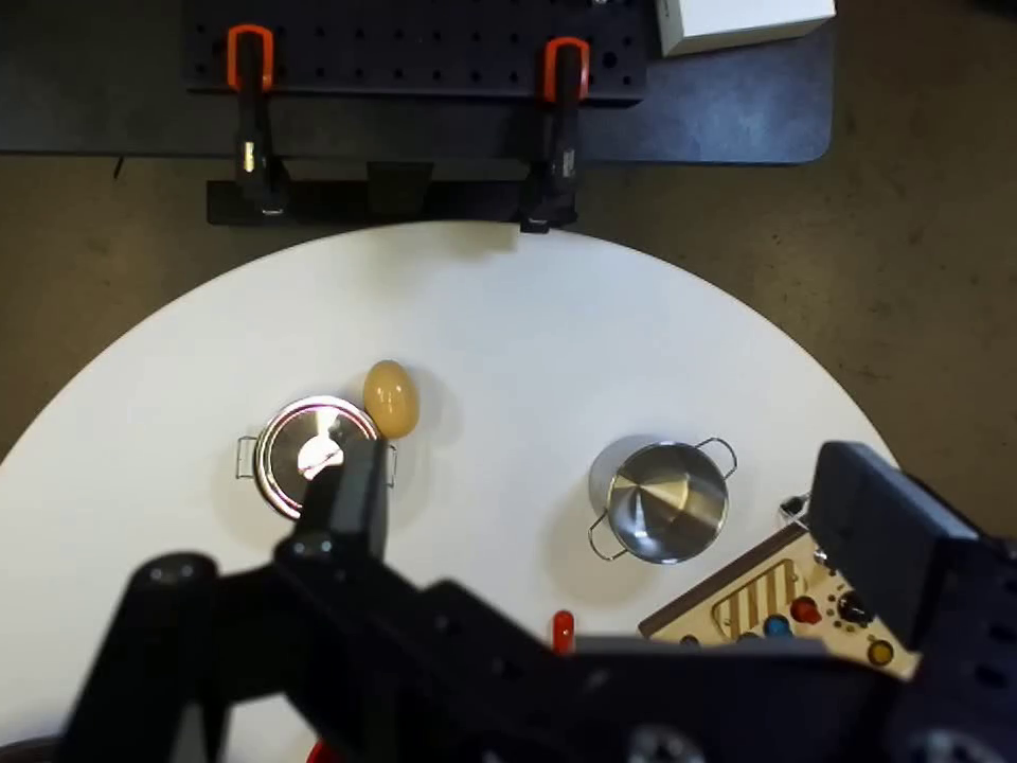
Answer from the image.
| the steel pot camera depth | 60 cm |
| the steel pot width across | 11 cm |
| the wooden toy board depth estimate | 66 cm |
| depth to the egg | 60 cm |
